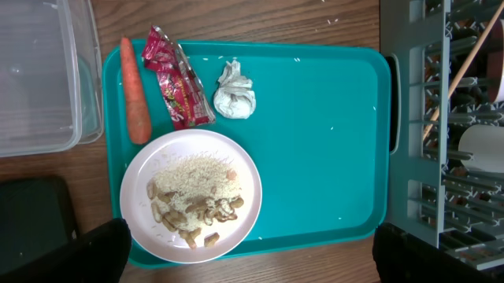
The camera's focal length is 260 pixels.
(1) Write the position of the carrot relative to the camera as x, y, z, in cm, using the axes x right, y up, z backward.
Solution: (-14.0, 3.9, -30.9)
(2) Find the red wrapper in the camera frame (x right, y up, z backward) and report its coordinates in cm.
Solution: (-7.9, 3.8, -33.5)
